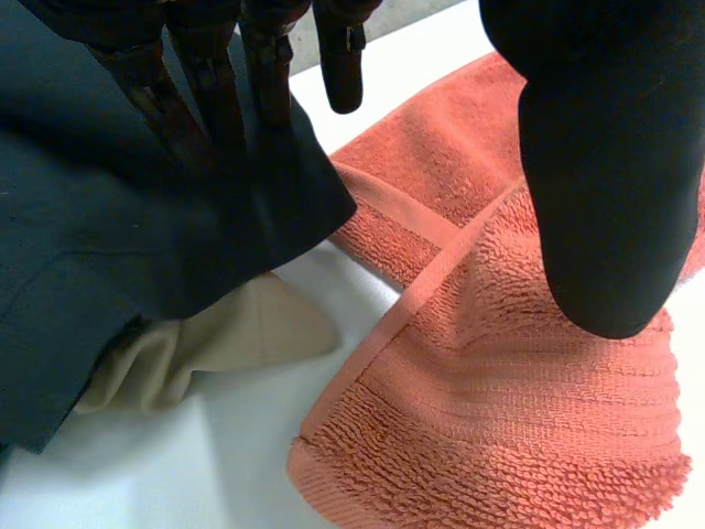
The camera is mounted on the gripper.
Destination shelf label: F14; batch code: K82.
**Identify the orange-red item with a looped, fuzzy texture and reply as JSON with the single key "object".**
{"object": "towel"}

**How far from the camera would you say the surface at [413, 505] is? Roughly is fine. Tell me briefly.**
Around 13 centimetres.

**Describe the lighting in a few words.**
Bright, with some overexposed white areas

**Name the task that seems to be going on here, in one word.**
Sorting

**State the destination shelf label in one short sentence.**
The destination shelf label is F14.

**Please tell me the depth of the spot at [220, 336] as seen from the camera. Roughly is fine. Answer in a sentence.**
The spot at [220, 336] sits about 17 centimetres away.

